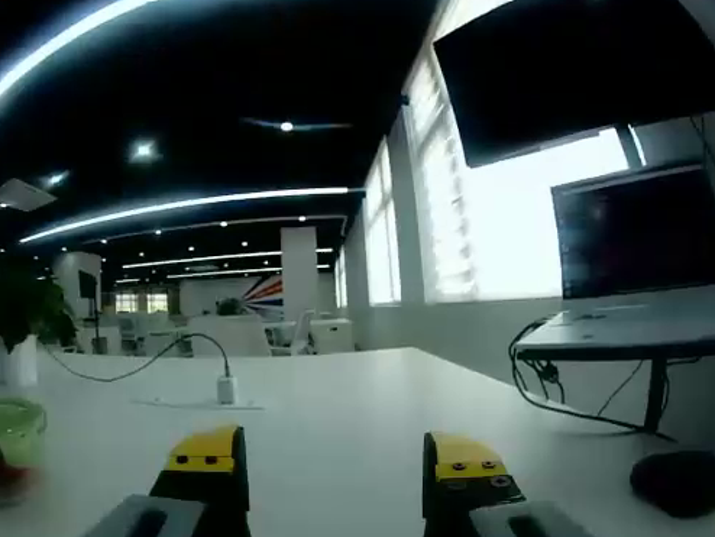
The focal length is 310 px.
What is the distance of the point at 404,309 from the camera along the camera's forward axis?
2629 mm

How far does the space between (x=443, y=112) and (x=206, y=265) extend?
14.311 feet

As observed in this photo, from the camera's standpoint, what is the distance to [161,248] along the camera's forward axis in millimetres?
4511

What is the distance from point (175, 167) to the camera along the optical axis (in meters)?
3.228

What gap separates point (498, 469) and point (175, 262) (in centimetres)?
546.4

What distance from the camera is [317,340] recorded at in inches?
114.31

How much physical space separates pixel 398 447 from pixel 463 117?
58.6 centimetres

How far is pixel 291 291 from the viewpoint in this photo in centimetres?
470.3

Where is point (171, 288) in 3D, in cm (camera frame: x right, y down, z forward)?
(-308.3, 29.0, 440.8)

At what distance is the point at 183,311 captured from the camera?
14.325 ft

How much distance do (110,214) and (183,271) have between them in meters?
1.645

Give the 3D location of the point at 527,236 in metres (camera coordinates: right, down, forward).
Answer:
(0.683, -0.138, 1.095)

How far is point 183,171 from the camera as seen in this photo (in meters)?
3.355

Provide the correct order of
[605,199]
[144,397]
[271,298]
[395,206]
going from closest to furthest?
[605,199] → [144,397] → [395,206] → [271,298]

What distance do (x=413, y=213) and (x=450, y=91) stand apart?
1.832m

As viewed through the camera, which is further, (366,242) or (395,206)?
(366,242)

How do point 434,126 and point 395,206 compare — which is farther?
point 395,206

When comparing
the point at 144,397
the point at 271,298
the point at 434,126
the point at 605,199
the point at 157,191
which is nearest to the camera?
the point at 605,199

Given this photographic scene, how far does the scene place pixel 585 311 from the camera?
15.49 inches

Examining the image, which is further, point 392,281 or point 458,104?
point 392,281

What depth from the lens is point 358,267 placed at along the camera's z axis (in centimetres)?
474.3

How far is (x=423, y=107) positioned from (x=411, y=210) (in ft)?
2.747

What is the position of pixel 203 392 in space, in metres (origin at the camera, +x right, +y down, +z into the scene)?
(-0.329, 0.261, 0.554)
